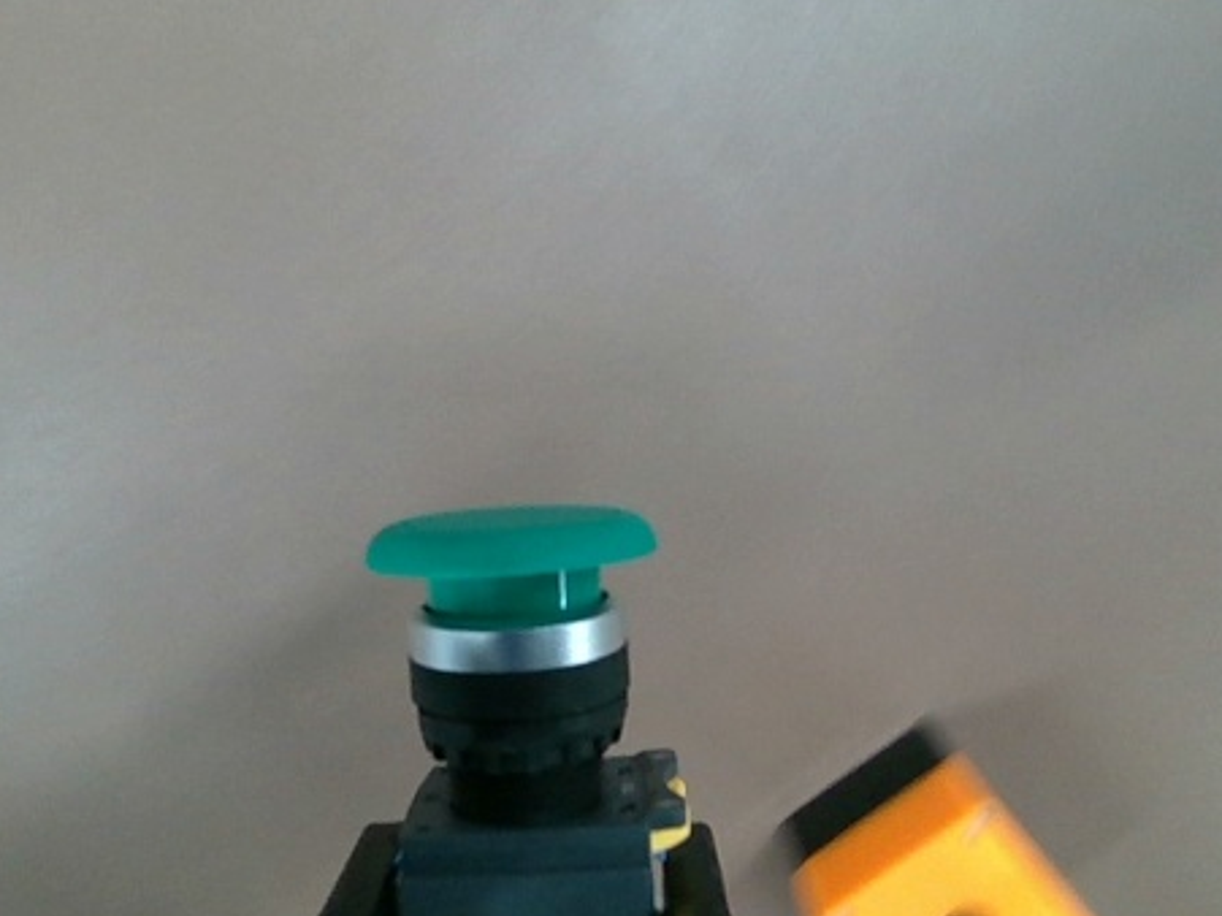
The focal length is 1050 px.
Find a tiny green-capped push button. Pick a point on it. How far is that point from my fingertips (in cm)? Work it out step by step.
Where the fingertips would meet: at (536, 876), depth ≈ 16.4 cm
Tiny green-capped push button: at (518, 565), depth ≈ 13.0 cm
Forward = object depth − fingertip depth = 13.0 − 16.4 = -3.4 cm
Right of the fingertips ≈ 0.0 cm
Down from the fingertips ≈ -5.1 cm
Straight-line distance = √(forward² + right² + down²) = √((-3.4)² + 0.0² + (-5.1)²) = 6.1 cm
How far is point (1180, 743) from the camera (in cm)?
40.2
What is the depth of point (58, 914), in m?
0.411
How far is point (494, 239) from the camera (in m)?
0.346
